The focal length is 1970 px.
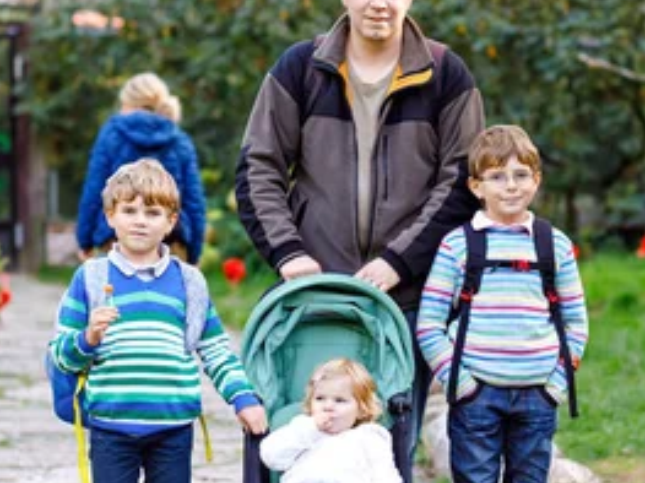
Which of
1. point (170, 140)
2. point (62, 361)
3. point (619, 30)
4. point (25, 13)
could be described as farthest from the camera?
point (25, 13)

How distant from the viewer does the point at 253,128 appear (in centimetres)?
550

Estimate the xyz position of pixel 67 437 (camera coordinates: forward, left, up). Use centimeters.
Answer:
(988, 128, -98)

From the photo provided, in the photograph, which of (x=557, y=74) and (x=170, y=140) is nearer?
(x=170, y=140)

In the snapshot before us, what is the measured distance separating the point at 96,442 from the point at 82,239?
15.2ft

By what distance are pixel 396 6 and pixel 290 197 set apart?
640mm

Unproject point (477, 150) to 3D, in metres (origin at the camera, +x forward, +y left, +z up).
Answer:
(5.24, -0.41, 0.24)

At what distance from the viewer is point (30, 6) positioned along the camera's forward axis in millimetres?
21362

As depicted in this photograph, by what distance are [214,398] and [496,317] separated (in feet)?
20.7

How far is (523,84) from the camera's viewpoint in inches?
703

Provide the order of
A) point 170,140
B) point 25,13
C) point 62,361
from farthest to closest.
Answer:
point 25,13 → point 170,140 → point 62,361

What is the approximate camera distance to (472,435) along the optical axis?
529 cm

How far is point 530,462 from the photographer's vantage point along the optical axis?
535 centimetres

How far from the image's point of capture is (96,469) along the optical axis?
5.30 meters

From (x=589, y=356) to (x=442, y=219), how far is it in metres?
6.52

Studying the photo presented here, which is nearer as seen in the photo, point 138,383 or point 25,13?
point 138,383

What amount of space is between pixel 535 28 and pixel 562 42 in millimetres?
631

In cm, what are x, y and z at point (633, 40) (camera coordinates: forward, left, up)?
(1661, -263, 170)

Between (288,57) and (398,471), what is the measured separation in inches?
48.3

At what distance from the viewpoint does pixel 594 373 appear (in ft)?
36.3

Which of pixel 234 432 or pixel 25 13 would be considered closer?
pixel 234 432

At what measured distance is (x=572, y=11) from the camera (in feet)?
55.4

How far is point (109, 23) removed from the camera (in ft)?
67.0
